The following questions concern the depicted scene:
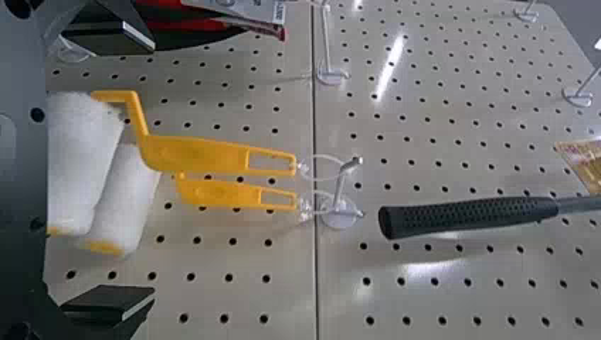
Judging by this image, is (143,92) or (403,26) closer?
(143,92)

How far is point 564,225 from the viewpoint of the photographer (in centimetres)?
29.5

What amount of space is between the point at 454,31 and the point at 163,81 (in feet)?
1.301

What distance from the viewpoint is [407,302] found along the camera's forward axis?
0.246 meters

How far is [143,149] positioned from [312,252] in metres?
0.151

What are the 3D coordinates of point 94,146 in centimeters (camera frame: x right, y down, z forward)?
(-12.5, -1.3, 18.1)

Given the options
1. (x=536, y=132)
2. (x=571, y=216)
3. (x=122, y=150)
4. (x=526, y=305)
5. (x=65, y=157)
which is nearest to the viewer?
(x=65, y=157)

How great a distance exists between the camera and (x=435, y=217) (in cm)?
21.9

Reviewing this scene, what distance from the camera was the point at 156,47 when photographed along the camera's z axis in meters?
0.262

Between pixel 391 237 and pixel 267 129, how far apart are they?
168 mm

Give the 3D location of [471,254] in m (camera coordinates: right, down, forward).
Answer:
(0.147, 0.076, 0.271)

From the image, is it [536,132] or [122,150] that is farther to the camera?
[536,132]

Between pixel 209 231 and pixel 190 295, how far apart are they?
0.166 ft

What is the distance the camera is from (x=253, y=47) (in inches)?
14.87

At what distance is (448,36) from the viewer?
0.432 m

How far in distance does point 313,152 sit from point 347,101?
0.269 feet

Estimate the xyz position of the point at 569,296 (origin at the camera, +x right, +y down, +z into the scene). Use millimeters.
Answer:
(225, 109, 261)

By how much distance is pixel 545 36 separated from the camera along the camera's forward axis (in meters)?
0.459

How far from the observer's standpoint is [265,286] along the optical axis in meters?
0.241

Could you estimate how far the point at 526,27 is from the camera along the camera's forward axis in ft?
1.531

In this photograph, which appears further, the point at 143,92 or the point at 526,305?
the point at 143,92

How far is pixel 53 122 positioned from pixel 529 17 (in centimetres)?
61.6

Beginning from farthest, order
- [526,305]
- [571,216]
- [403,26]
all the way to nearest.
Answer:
[403,26] > [571,216] > [526,305]
